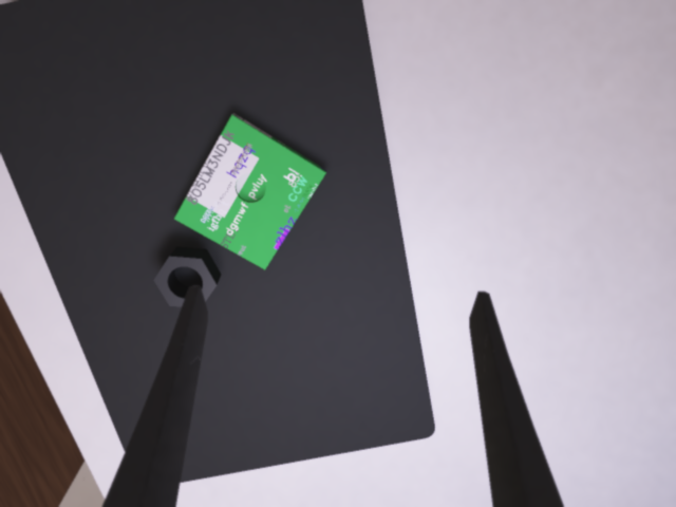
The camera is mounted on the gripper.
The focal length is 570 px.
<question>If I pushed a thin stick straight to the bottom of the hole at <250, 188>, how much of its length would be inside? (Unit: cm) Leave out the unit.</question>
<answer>0.4</answer>
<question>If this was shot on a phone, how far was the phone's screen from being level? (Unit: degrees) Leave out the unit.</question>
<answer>21</answer>
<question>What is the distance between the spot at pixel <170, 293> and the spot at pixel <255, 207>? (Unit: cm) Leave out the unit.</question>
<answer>8.7</answer>
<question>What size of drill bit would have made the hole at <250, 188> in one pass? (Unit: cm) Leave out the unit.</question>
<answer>2.1</answer>
